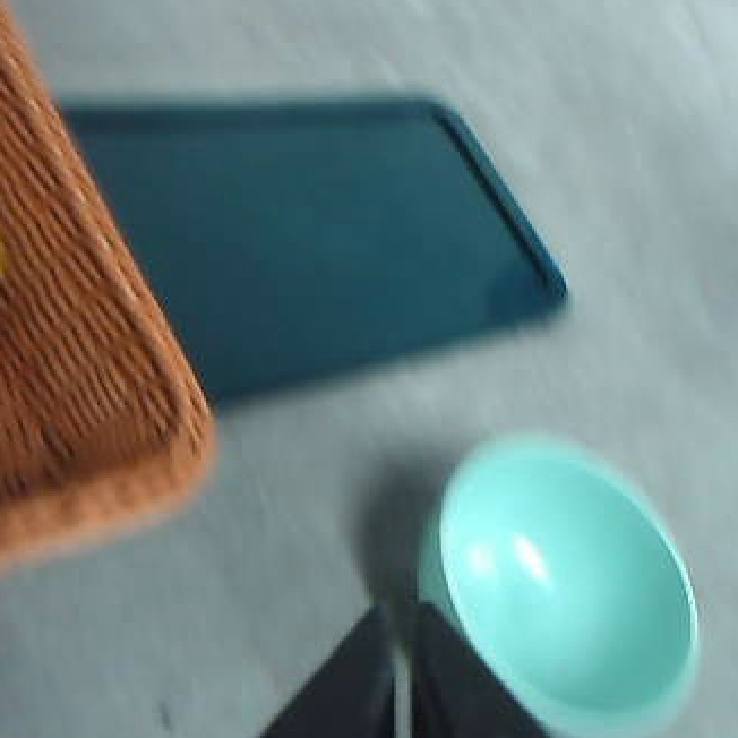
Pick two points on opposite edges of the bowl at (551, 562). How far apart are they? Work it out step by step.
Real span ≈ 12.3 cm
Opposite edges: (460, 467), (679, 705)
Span in pixels = √((679 - 460)² + (705 - 467)²) = 323 px
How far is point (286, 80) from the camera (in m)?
0.560
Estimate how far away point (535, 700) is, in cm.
40.9
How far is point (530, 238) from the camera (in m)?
0.586
